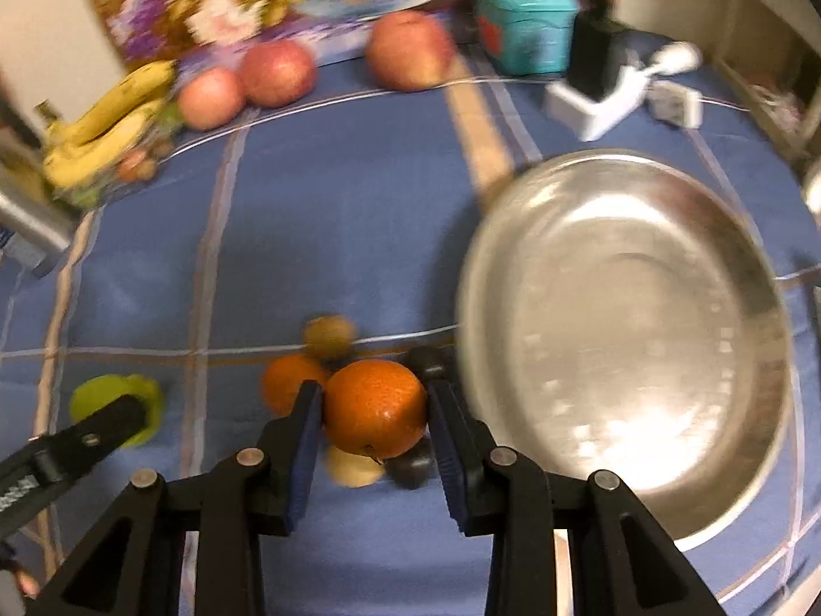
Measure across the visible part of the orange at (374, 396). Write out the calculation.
Physical size ≈ 3.3 cm
Edges: (374, 359), (374, 458)
Size in pixels = 458 - 359 = 99 px
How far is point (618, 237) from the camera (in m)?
0.188
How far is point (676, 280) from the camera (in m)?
0.168
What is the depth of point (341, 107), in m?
0.284
